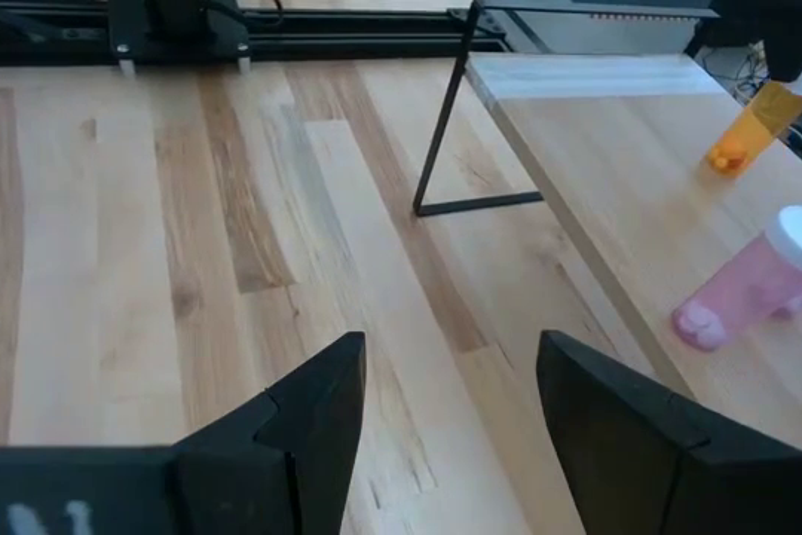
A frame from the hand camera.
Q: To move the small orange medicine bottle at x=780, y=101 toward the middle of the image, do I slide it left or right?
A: left
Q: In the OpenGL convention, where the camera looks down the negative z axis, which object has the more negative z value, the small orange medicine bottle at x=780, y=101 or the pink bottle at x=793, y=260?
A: the small orange medicine bottle
